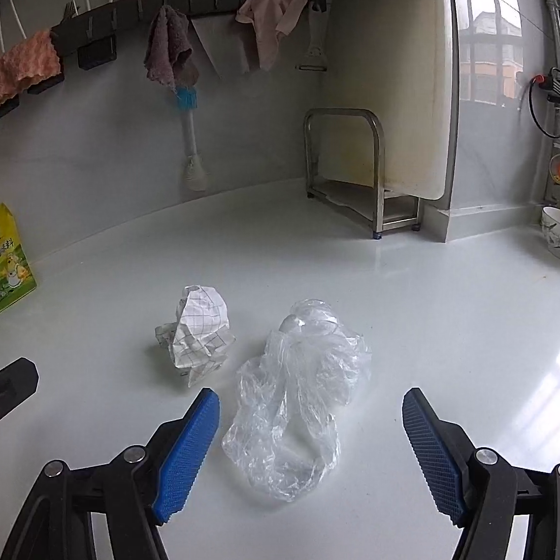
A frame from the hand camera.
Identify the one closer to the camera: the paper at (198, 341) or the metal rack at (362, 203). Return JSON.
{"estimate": "paper"}

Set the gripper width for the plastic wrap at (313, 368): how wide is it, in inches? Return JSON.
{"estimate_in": 3}

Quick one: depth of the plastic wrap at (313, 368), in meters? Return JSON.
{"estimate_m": 0.17}

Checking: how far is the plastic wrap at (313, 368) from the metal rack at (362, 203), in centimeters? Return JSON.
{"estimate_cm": 31}

